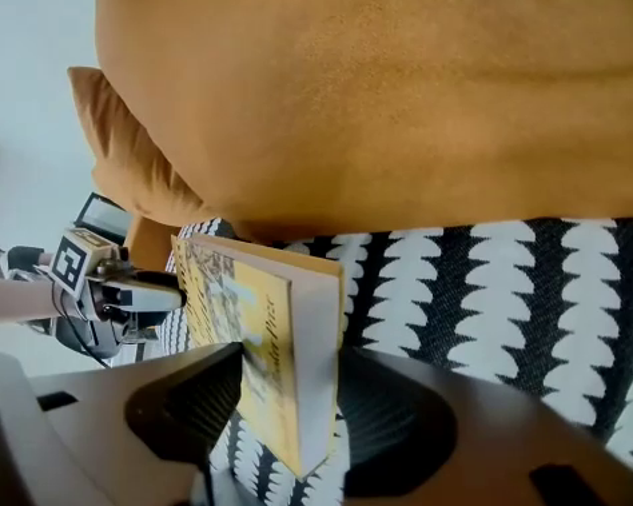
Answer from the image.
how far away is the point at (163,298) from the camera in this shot It's 18.5 centimeters away.
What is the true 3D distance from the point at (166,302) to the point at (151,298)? Approximately 1.8 centimeters.
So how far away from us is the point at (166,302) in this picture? 18.7 centimeters from the camera.
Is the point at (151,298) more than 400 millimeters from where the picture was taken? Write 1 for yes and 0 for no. 0
